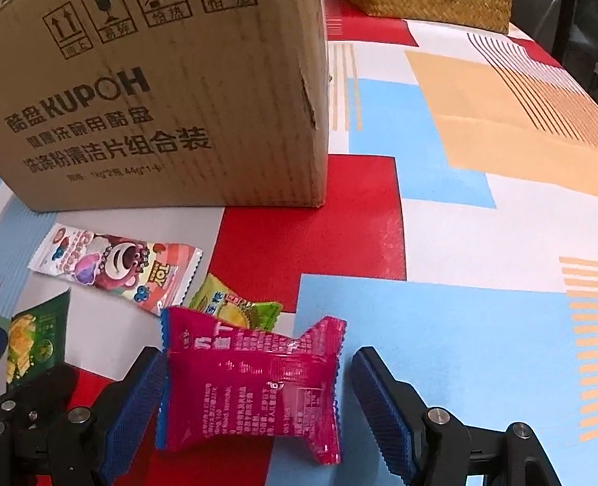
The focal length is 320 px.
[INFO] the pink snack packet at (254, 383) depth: 3.8 in
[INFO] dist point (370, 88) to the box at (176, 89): 7.1 in
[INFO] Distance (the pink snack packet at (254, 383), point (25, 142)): 7.0 in
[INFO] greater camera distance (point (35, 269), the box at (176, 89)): point (35, 269)
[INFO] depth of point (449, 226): 6.1 in
